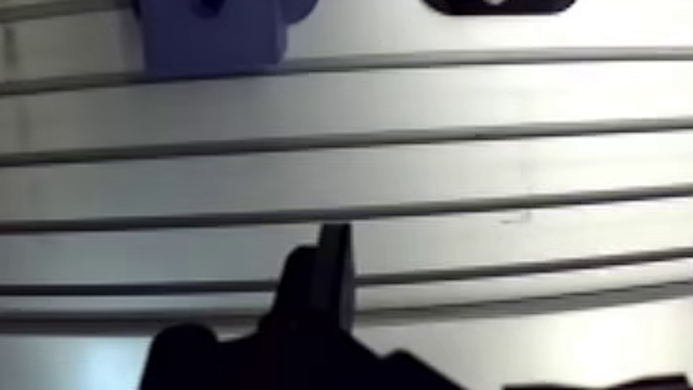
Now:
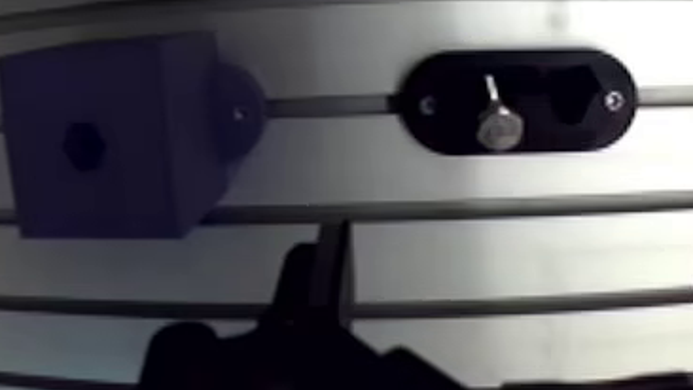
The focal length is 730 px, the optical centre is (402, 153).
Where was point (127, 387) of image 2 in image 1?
[191, 219]
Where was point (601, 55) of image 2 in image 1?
out of view
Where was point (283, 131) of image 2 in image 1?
[330, 1]
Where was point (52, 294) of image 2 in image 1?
[132, 142]
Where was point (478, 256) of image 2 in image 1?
[469, 92]
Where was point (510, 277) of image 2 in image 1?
[493, 109]
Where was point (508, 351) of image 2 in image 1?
[494, 169]
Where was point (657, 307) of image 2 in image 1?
[603, 136]
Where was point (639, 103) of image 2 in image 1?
out of view
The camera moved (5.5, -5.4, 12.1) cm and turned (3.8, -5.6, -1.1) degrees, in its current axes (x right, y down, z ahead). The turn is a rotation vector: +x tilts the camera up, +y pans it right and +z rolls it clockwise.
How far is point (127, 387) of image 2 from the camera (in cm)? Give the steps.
In image 1: (191, 219)
Lens distortion: too large to triangulate
Depth by eye ≈ 36.5 cm
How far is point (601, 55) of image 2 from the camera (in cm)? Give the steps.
In image 1: out of view, so can't triangulate
Depth by eye ≈ 30.8 cm
